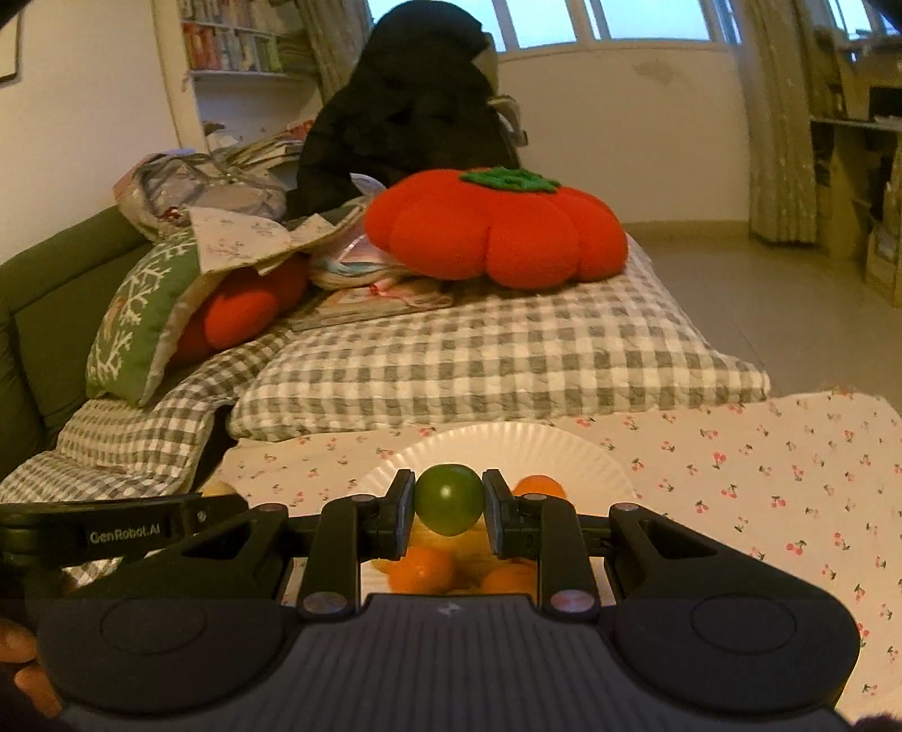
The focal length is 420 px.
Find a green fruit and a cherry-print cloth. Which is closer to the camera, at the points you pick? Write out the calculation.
Green fruit: at (450, 499), depth ≈ 12.9 cm
Cherry-print cloth: at (761, 468), depth ≈ 26.7 cm
Compare the depths: 12.9 < 26.7
Closer: green fruit
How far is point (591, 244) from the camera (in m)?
0.455
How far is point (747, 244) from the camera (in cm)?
164.0
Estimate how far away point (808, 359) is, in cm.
88.9
